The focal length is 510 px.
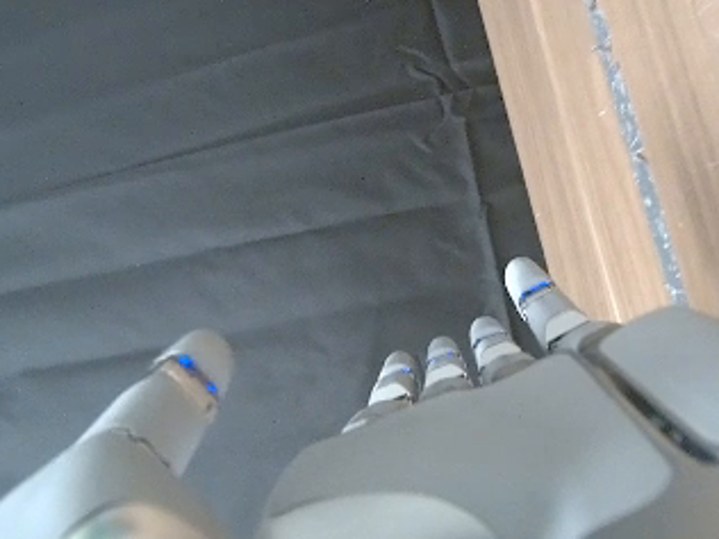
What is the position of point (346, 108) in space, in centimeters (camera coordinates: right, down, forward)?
(-1.0, -16.1, 55.7)

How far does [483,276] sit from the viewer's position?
1.694 feet

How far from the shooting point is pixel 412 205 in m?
0.535

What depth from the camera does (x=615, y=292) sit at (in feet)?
1.066

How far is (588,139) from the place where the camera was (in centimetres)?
31.4

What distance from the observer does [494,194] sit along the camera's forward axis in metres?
0.521

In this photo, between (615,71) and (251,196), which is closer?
(615,71)

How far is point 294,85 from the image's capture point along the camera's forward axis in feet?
1.864

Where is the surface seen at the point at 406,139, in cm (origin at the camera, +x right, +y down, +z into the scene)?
(5.3, -12.8, 54.3)

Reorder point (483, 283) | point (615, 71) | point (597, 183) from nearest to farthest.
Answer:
point (615, 71) < point (597, 183) < point (483, 283)

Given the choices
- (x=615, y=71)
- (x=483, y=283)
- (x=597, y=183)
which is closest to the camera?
(x=615, y=71)

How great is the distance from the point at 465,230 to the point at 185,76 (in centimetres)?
34.4

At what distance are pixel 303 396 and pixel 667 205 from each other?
1.294 feet

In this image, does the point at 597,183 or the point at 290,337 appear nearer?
the point at 597,183

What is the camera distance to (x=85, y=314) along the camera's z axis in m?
0.578

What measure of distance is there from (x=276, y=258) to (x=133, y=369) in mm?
181

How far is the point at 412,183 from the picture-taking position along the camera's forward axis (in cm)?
53.8

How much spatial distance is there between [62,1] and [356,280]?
443mm

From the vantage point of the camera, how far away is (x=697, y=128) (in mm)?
192

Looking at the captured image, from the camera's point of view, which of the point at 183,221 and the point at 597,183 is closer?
the point at 597,183

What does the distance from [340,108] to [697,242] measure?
414 millimetres

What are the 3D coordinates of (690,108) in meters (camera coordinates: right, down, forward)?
(0.137, -0.061, 0.193)

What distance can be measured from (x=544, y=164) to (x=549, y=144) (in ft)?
0.104
